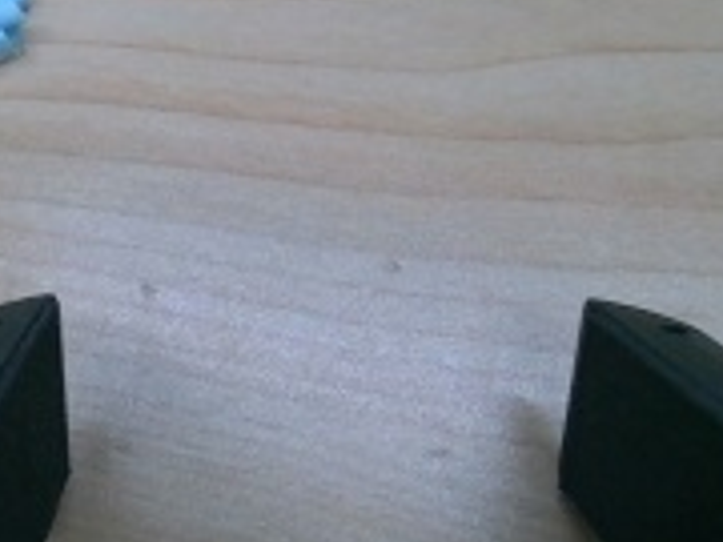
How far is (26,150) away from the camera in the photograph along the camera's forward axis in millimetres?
123

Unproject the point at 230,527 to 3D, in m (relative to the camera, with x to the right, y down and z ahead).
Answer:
(-0.016, 0.031, 0.101)

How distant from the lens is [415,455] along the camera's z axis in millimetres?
108

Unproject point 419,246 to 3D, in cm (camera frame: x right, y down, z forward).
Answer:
(0.7, -0.3, 12.2)

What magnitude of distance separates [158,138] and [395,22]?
0.138ft

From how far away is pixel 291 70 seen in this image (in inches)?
5.30

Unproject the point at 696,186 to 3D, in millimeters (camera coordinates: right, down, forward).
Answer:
(46, -12, 131)

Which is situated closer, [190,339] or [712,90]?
[190,339]

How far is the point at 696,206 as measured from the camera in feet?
0.425

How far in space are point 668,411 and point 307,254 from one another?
0.055m

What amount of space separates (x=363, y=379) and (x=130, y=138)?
0.050 metres

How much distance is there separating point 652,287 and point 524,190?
2.2 cm

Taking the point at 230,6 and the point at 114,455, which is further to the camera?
the point at 230,6

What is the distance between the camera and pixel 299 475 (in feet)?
0.344

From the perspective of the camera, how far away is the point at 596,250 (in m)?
0.124

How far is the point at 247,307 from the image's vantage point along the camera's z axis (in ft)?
0.377

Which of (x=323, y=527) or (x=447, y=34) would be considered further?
(x=447, y=34)

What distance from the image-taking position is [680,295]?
122mm

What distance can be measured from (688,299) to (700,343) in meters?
0.038

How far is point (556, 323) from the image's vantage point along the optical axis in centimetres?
11.8
